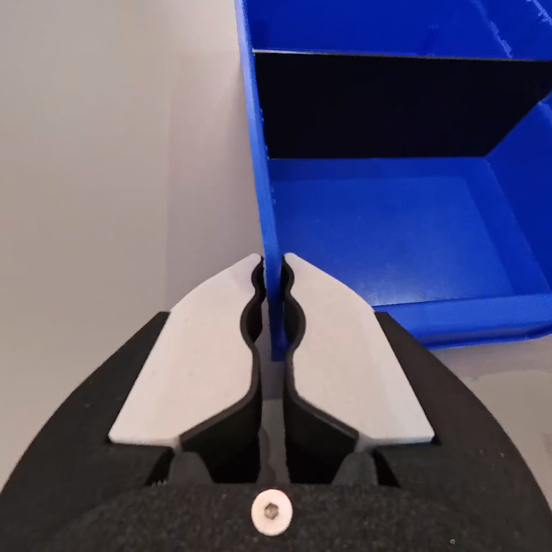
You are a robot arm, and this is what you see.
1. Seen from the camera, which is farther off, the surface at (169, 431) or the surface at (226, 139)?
The surface at (226, 139).
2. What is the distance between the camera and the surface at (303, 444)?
73 mm.
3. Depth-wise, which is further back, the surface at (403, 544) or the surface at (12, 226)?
The surface at (12, 226).
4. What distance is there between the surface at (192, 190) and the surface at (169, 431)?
189 mm.
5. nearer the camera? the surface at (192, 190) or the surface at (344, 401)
The surface at (344, 401).
